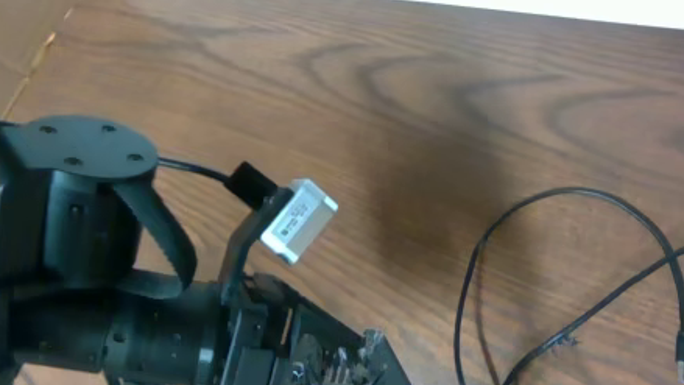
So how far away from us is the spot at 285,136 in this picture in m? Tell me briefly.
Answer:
Somewhere near 0.583 metres.
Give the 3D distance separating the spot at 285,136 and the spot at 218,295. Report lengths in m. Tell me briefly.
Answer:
Around 0.338 metres.
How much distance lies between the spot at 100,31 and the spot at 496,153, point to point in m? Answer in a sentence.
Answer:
That's roughly 0.664 metres.
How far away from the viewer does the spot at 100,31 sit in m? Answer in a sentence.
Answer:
I'd say 0.806 metres.
